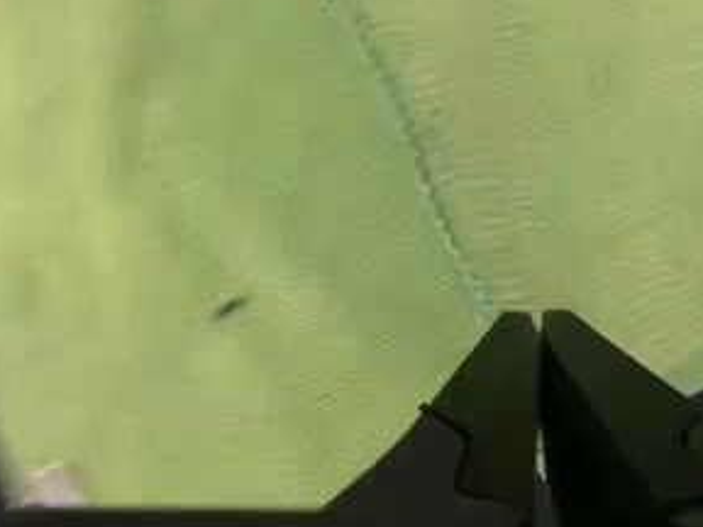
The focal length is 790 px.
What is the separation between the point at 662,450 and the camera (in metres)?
0.07

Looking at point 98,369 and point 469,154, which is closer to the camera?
point 469,154

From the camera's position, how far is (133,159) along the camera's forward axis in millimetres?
241

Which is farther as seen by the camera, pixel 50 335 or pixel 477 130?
pixel 50 335

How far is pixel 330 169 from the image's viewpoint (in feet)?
0.71

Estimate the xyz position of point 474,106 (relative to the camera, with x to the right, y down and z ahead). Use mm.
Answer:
(31, -40, 197)

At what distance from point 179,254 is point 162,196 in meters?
0.02

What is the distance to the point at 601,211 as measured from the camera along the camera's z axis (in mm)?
188

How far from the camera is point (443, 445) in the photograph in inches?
2.65

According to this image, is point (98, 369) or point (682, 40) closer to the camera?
point (682, 40)

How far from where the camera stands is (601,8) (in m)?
0.18

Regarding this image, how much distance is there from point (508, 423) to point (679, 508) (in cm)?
1.8

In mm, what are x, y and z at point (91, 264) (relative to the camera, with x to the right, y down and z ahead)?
(-78, 0, 252)

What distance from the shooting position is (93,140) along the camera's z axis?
24.6 centimetres

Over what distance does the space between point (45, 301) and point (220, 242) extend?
67 mm

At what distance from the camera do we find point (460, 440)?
0.224 ft

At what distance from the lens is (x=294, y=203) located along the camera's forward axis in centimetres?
22.1

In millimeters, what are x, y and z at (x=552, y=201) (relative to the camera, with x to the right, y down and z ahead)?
(50, -16, 192)

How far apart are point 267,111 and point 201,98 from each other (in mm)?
21

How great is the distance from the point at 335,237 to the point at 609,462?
0.15 meters

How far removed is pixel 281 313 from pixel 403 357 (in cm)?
3.8
